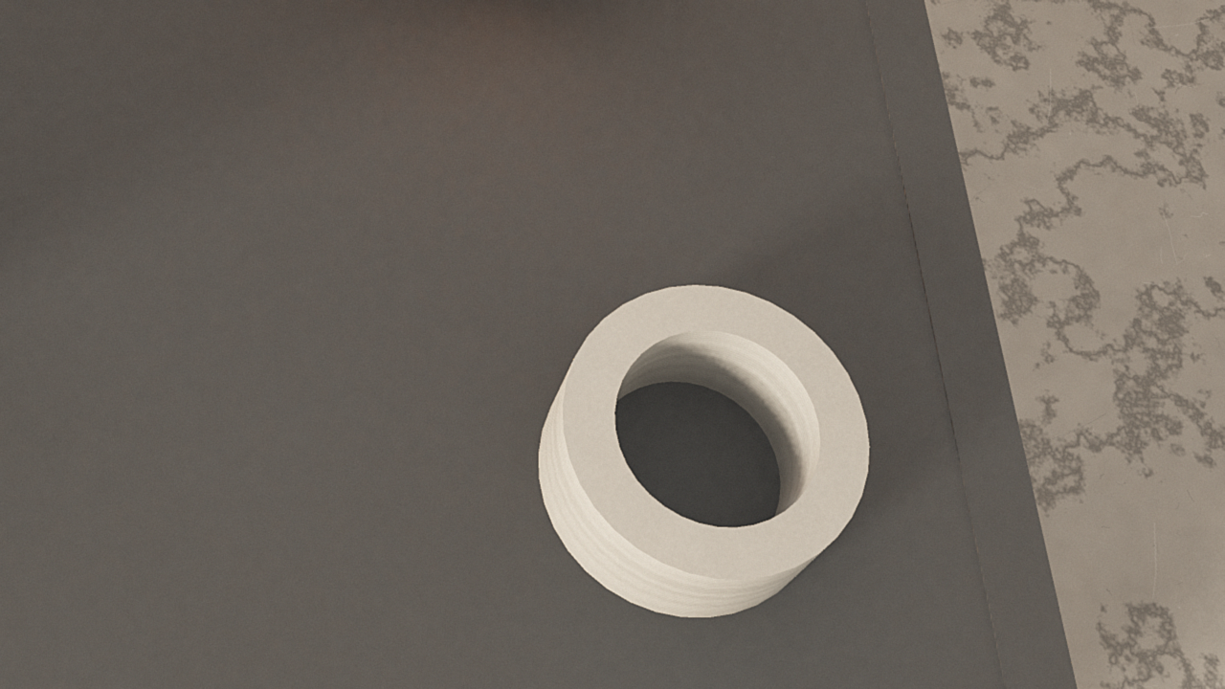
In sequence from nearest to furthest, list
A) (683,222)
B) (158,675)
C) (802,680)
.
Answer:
(158,675) → (802,680) → (683,222)

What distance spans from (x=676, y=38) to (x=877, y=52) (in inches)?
1.55

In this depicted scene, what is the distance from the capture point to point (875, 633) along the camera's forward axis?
9.86 inches

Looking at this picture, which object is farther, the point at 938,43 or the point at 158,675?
the point at 938,43

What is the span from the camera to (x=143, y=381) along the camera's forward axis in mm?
241

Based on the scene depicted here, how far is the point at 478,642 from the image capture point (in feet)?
0.77

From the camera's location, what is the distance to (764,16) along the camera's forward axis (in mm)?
300

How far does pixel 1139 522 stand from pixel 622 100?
1.800ft

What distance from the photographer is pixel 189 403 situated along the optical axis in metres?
0.24

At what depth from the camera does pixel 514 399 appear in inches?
10.00

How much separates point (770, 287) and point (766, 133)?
3.2 cm

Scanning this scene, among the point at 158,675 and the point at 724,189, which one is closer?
the point at 158,675

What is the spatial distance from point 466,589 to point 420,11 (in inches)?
4.19

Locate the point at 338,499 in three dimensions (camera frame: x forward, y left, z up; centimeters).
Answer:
(24.0, 4.1, -2.3)

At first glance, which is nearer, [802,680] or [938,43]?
[802,680]

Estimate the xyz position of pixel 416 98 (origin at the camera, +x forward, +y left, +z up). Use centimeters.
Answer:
(27.5, 3.4, 4.2)

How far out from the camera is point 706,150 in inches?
11.17

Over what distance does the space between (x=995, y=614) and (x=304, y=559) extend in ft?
0.36

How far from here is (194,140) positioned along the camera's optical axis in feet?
0.86

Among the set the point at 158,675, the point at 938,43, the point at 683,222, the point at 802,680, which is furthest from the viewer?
the point at 938,43

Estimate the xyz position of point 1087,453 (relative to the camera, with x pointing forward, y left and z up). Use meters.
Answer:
(0.767, -0.229, -0.052)

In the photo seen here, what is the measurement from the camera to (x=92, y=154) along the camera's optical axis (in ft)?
0.84

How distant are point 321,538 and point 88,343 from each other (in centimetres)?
4.7
